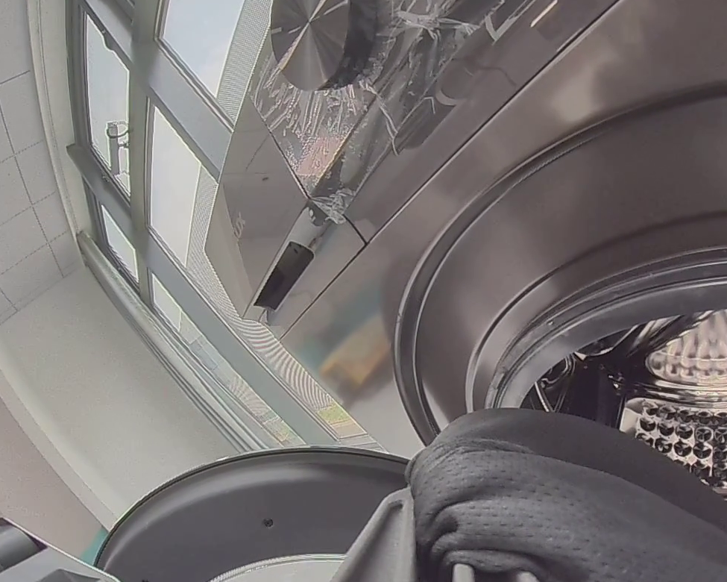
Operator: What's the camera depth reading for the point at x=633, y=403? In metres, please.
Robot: 0.458
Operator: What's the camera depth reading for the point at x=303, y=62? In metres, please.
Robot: 0.156
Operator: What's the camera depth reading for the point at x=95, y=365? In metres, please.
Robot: 3.169
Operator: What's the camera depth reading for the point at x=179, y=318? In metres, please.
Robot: 3.203
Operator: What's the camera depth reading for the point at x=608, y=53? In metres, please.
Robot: 0.095
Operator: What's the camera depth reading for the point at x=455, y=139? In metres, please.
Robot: 0.147
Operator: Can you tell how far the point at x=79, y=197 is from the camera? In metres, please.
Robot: 3.010
